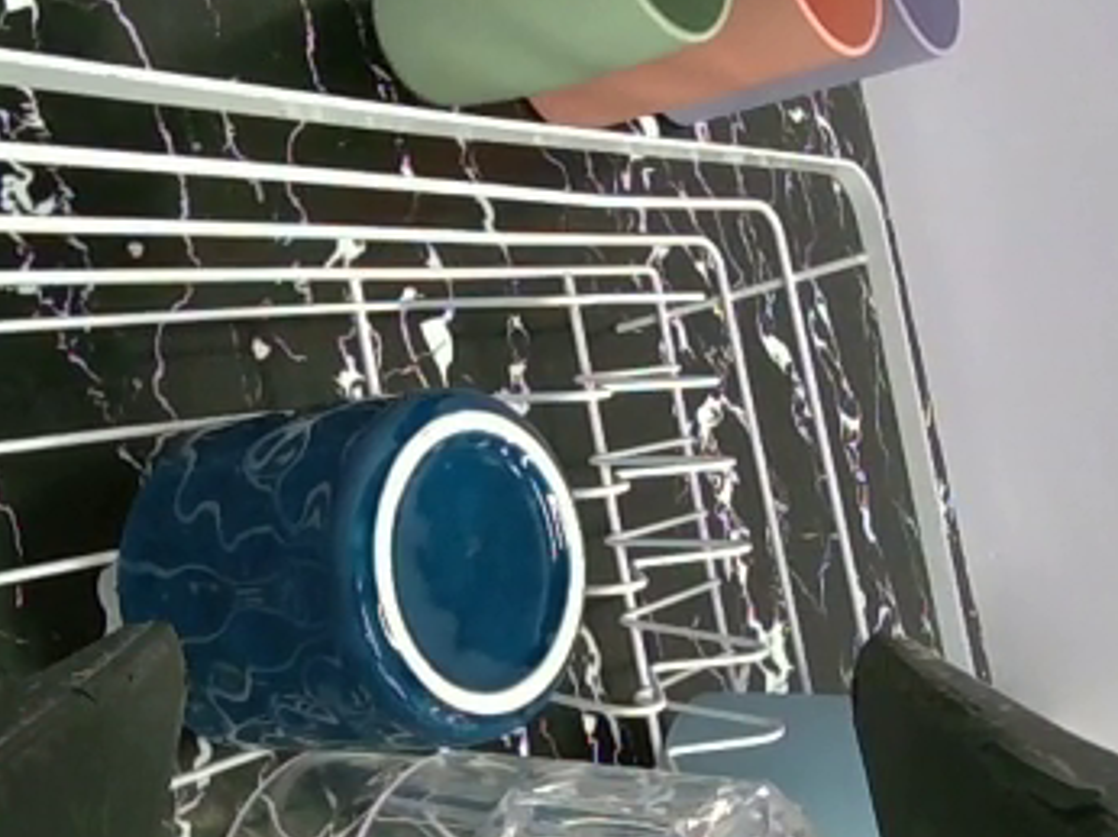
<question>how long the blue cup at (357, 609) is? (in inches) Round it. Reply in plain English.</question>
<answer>Along its longest axis, the blue cup at (357, 609) measures 5 inches.</answer>
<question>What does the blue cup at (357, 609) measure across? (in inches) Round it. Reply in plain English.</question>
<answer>Measured across, the blue cup at (357, 609) comes to 3 inches.</answer>
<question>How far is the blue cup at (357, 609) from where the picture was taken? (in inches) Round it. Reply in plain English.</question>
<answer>The photo places the blue cup at (357, 609) at a depth of 10 inches.</answer>
